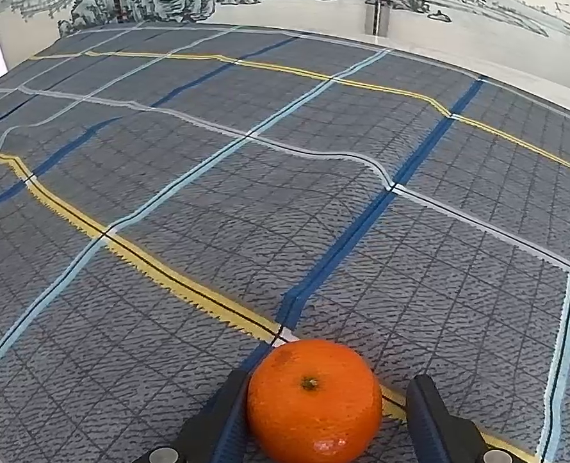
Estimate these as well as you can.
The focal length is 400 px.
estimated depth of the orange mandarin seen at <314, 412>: 9.0 cm.
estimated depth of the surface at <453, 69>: 33.8 cm.
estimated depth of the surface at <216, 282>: 15.4 cm.
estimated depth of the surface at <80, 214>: 19.4 cm.
